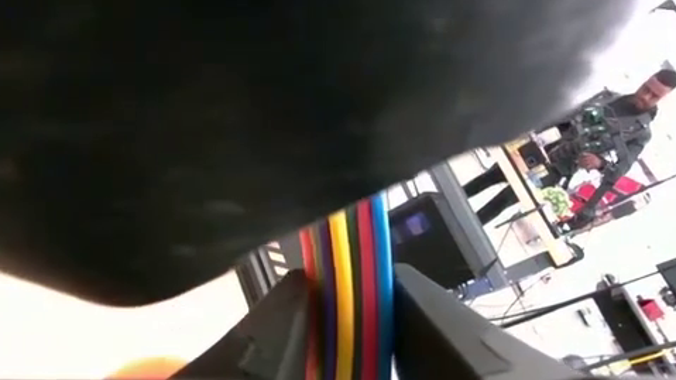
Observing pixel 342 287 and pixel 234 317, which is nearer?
pixel 342 287

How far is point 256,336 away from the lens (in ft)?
0.224

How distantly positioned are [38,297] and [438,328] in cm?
21.9

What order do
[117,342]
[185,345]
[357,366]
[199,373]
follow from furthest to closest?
[185,345]
[117,342]
[357,366]
[199,373]

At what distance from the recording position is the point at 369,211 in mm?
96

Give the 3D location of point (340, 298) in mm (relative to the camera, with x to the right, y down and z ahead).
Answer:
(0, 22, 92)

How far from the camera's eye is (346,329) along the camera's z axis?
0.091 metres

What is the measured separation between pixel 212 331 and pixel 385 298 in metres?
0.230

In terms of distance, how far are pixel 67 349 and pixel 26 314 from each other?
0.026 metres

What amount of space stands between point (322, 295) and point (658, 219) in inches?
113.25

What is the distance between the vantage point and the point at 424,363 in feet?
0.248

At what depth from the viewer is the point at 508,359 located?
64mm

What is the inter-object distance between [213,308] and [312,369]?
226 mm

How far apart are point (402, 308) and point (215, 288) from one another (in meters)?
0.246

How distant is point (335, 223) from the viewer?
0.096m

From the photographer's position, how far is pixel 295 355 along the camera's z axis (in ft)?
0.240

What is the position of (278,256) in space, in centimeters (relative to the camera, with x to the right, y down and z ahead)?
(-4.9, 5.4, 36.6)

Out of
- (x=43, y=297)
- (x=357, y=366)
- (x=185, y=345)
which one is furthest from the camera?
(x=185, y=345)

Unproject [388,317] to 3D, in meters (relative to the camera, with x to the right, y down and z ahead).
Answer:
(0.010, 0.025, 0.090)

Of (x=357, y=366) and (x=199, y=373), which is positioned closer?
(x=199, y=373)

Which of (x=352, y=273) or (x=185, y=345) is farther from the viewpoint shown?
(x=185, y=345)

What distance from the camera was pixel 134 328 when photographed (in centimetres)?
24.6

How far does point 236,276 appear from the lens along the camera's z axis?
13.03 inches
